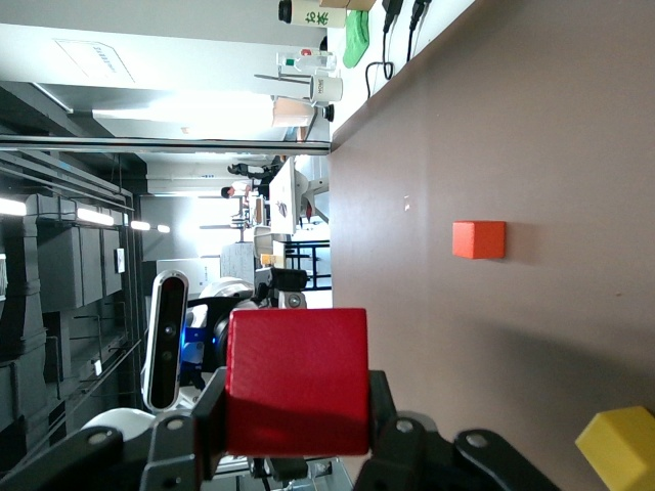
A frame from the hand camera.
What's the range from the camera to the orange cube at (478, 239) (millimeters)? Approximately 523 millimeters
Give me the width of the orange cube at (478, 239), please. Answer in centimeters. Approximately 7.0 centimeters
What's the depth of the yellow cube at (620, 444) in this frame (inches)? Approximately 12.4 inches
